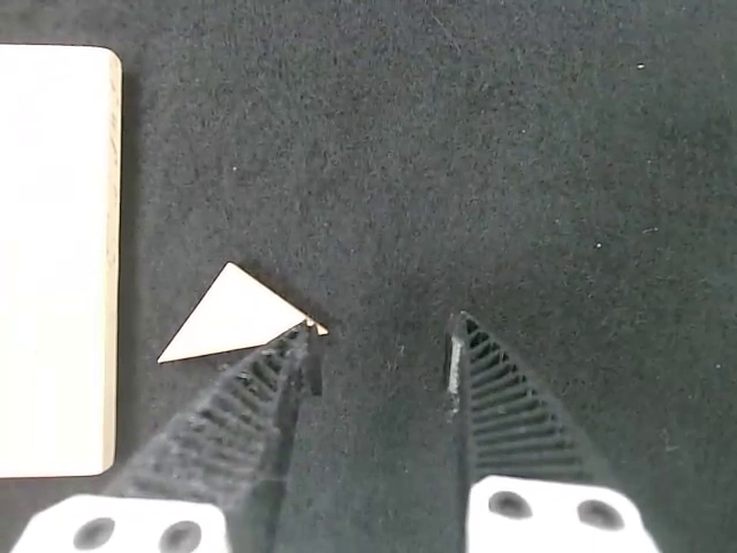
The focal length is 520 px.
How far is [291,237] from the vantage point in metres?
0.165

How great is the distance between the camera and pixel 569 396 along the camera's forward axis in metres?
0.168

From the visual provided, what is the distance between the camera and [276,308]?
155 mm

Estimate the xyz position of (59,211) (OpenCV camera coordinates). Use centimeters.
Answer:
(-8.9, -1.7, 15.5)

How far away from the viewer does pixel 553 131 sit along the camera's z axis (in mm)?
173

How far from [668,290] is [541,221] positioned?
1.86 inches

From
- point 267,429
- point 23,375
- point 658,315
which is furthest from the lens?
point 658,315

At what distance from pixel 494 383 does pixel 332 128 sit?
0.099 m

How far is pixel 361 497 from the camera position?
6.34 inches

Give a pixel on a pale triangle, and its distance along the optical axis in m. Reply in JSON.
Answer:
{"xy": [232, 317], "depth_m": 0.153}

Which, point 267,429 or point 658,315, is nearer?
point 267,429

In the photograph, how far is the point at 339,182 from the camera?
167mm

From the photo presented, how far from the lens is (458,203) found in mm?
169

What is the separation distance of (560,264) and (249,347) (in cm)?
10.2

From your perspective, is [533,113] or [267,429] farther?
[533,113]

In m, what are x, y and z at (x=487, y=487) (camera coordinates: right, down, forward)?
(0.019, 0.033, 0.078)

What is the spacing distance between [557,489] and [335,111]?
128mm

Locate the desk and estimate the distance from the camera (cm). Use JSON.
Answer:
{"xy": [518, 138], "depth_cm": 17.2}

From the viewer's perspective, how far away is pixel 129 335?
0.525ft
